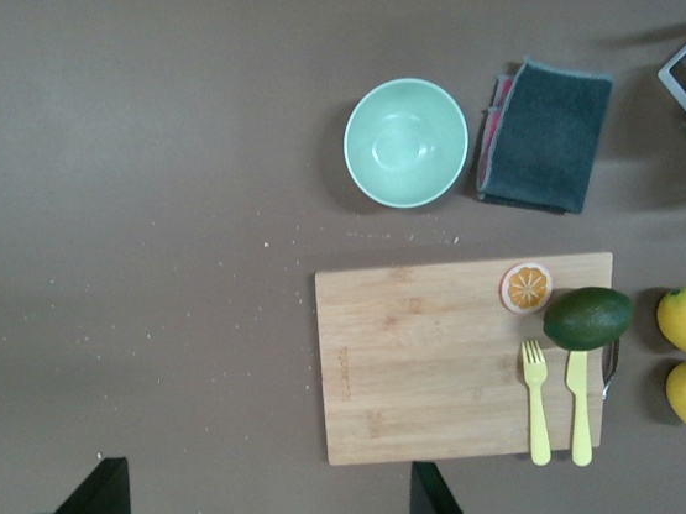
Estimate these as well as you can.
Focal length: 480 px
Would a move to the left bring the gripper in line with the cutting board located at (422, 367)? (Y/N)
N
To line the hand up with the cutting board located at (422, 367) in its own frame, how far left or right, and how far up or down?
14.8 cm right, 6.5 cm down
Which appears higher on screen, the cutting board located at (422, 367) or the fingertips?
the cutting board located at (422, 367)
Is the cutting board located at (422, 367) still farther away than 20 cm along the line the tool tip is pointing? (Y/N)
Y
